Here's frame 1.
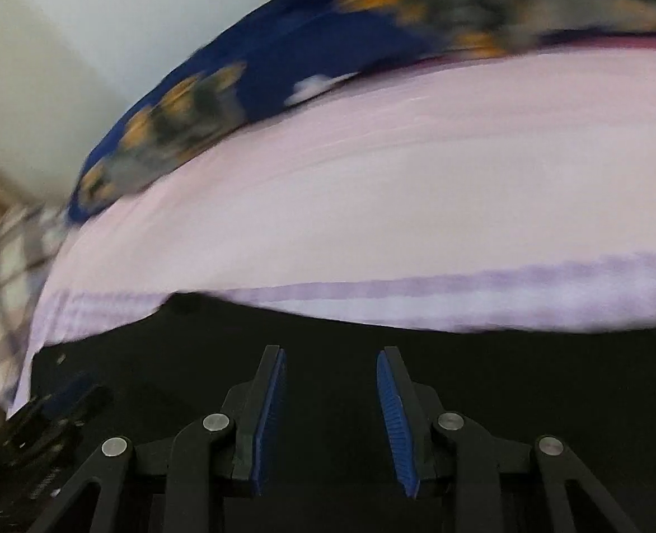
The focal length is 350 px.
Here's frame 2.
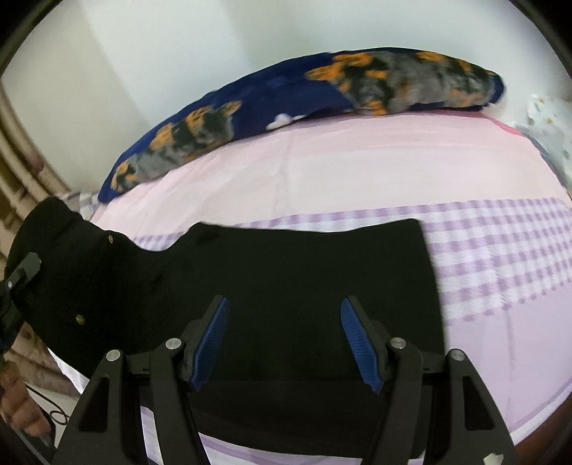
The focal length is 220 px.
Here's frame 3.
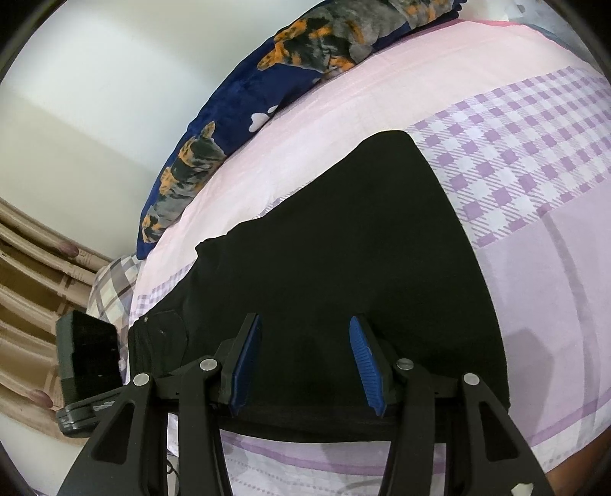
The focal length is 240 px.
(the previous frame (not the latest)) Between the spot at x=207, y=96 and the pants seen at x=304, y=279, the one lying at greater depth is the spot at x=207, y=96.
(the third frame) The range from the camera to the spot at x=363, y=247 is 0.14 meters.
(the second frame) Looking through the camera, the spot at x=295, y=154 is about 0.34 meters away.
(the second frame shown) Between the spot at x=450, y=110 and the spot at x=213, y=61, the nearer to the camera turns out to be the spot at x=450, y=110.
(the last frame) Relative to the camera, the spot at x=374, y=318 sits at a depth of 0.12 meters.
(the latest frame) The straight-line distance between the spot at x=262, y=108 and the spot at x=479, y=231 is 0.40 meters.
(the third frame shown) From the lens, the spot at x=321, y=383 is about 0.12 meters away.
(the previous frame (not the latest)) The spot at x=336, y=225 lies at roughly 0.24 meters from the camera.
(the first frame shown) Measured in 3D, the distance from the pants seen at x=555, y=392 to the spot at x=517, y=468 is 0.10 meters.
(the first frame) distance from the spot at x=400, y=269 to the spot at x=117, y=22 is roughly 0.59 meters
